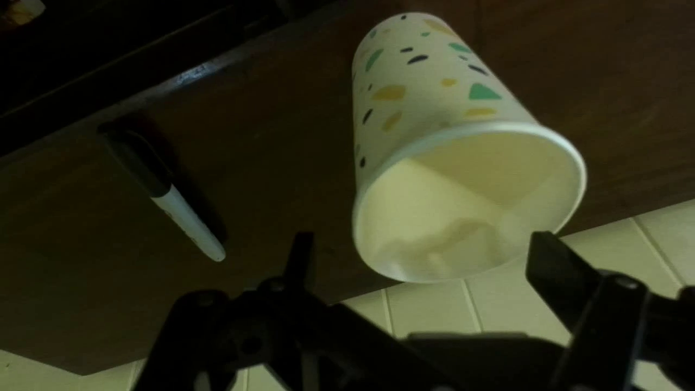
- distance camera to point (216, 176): 26cm
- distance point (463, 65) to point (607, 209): 27cm
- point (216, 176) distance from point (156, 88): 7cm
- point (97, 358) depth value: 45cm
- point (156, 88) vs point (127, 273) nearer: point (156, 88)
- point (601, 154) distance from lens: 29cm
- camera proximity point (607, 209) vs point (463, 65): point (463, 65)
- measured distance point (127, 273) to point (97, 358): 19cm
